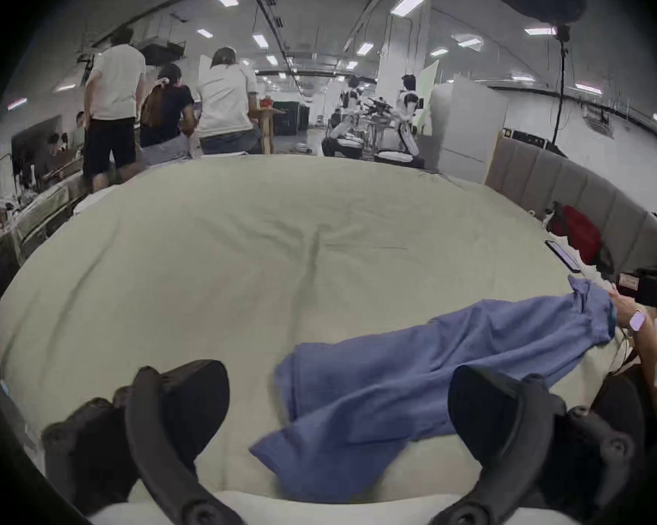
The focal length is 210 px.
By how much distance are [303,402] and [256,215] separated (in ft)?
1.067

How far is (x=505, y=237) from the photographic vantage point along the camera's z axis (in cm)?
43.4

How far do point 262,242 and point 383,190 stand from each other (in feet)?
1.335

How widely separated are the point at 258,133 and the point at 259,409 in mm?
1652

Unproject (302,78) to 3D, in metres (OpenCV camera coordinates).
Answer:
(-0.931, -6.000, 5.280)

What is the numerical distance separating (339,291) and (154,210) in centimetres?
46.2

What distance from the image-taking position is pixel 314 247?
0.999 feet

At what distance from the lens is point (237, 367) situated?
0.154 meters

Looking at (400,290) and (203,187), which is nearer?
(400,290)

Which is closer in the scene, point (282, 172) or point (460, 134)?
point (282, 172)

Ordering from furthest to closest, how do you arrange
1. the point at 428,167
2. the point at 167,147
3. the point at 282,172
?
the point at 428,167, the point at 167,147, the point at 282,172

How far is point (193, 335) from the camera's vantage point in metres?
0.170

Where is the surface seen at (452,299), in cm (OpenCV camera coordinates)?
(15.7, 4.7, 24.0)

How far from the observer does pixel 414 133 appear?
252.1 cm

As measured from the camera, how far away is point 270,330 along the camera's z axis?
0.188m

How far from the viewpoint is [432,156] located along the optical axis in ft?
9.329

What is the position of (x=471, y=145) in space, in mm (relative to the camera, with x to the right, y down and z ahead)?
(2099, -1763, 2395)

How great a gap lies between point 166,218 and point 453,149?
11.220ft

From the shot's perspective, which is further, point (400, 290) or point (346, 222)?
point (346, 222)

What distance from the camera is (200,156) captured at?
3.770 ft

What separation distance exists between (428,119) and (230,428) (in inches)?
157.76

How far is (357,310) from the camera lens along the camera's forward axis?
21.7cm

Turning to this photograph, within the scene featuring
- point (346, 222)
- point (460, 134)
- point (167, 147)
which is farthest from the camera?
point (460, 134)
